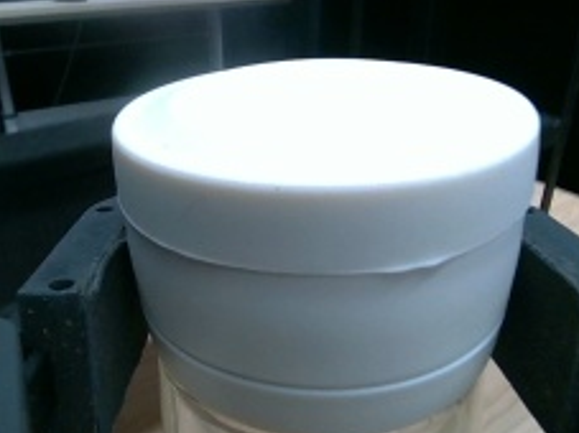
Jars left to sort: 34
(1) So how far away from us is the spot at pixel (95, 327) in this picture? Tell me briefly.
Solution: Roughly 2.8 inches from the viewpoint.
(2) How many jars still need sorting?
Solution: There are 34 jars left to sort.
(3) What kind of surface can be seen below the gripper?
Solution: It looks like a light brown, wood-toned surface.
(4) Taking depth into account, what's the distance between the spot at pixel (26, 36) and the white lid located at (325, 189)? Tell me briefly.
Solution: roughly 72.4 inches
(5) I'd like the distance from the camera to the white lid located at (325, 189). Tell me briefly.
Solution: 2.2 inches, roughly.
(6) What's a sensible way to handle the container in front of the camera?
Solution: Grip it gently and keep it upright.
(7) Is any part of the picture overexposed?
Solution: Yes, the top of the lid.
